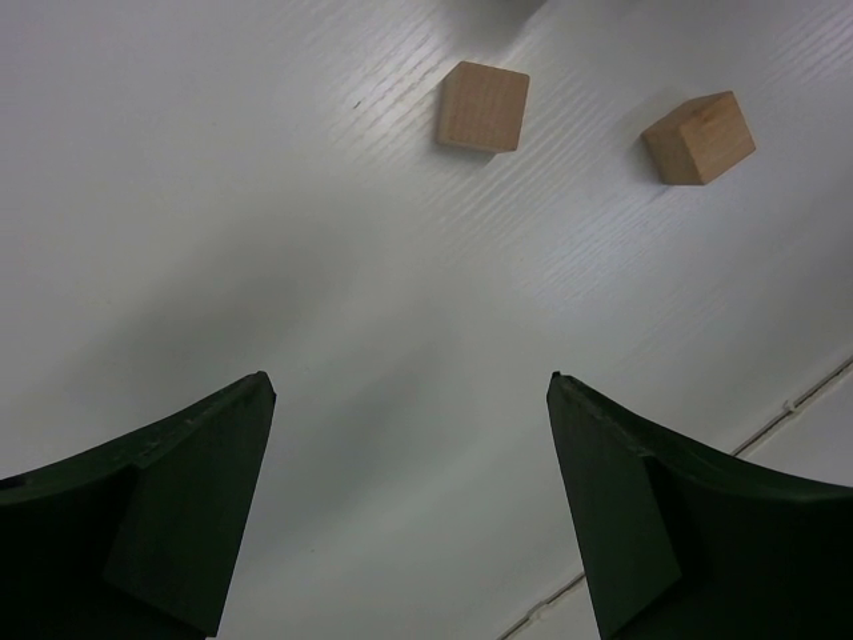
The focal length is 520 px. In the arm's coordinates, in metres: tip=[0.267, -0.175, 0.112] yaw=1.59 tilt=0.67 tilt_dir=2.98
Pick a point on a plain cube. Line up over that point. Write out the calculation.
Plain cube: pixel (703, 139)
Where the gripper would land: (385, 313)
Gap right in the picture ≈ 0.139 m
Gap up in the picture ≈ 0.078 m
Picture right, in the arm's axes = (cos(yaw), sin(yaw)) = (cos(1.59), sin(1.59)) = (-0.019, 1.000)
Picture up, in the arm's axes = (-sin(yaw), cos(yaw)) = (-1.000, -0.019)
Move = gap right · picture right + gap up · picture up = 0.139 · (-0.019, 1.000) + 0.078 · (-1.000, -0.019) = (-0.081, 0.138) m
Target = tip + move = (0.267, -0.175) + (-0.081, 0.138) = (0.186, -0.037) m
Distance to move = √((-0.081)² + 0.138²) = 0.160 m
Lined up before the move (within 0.02 m)? 0.160 ≥ 0.02, so no
